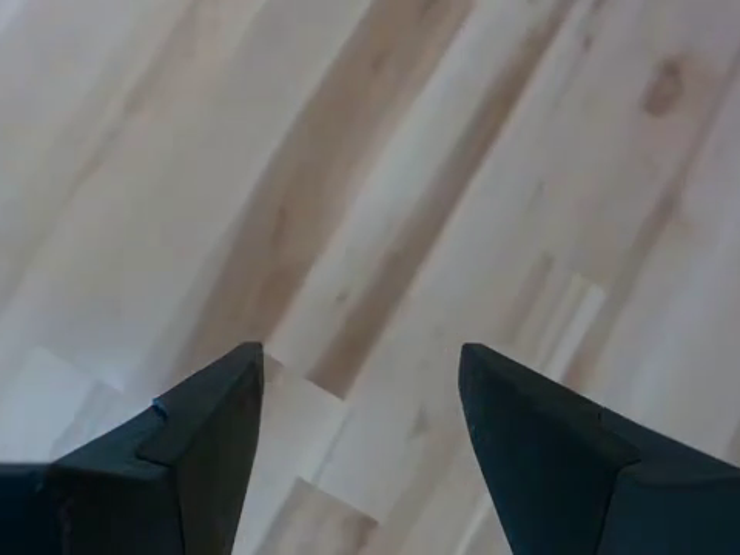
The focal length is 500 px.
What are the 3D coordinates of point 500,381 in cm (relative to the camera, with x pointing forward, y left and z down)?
(9.0, -2.3, 1.8)

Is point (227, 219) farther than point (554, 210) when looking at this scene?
No

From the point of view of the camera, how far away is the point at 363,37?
24.8cm

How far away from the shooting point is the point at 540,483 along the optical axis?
0.079 metres

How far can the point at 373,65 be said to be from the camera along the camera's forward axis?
0.248 metres

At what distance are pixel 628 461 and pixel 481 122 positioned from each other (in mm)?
220

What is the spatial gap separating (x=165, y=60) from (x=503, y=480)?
229 mm

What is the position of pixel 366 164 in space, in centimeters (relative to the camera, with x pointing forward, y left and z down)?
(24.5, 0.2, -5.5)

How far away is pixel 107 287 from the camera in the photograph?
21.7cm

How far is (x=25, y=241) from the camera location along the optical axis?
0.211 m

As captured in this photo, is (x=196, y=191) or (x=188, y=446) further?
(x=196, y=191)

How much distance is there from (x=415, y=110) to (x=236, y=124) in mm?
88

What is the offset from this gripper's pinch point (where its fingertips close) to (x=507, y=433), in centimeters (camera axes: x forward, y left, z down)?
(-2.1, -2.4, 0.7)

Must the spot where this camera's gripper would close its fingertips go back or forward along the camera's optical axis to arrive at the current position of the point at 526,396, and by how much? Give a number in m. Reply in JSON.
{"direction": "back", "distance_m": 0.027}

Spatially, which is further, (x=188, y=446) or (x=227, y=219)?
(x=227, y=219)

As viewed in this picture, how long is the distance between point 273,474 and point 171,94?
184 mm

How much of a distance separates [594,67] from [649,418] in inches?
7.26

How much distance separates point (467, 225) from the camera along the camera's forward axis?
25.4 cm

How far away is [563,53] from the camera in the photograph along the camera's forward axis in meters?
0.269

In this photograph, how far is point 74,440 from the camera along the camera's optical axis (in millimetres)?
211

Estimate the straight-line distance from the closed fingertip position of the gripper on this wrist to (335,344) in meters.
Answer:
0.129

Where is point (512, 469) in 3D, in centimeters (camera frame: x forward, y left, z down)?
(8.7, -2.4, 3.3)

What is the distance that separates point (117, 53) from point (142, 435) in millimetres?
223

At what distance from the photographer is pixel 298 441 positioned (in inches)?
9.12

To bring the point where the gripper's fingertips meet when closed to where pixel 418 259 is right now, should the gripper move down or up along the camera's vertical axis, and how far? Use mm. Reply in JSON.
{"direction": "up", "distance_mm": 29}
